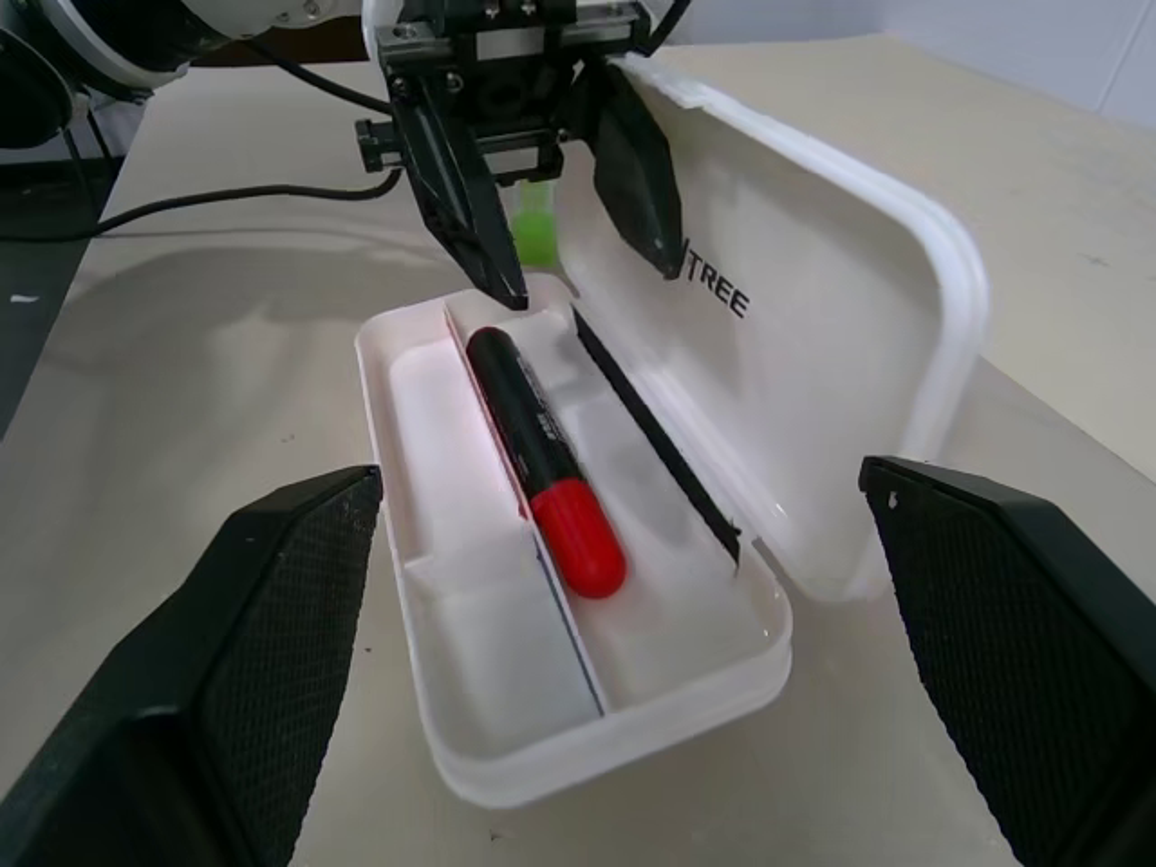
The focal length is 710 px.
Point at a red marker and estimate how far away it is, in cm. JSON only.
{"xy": [542, 463], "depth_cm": 22.2}
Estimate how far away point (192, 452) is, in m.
0.26
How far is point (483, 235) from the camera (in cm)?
17.5
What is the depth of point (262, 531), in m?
0.07
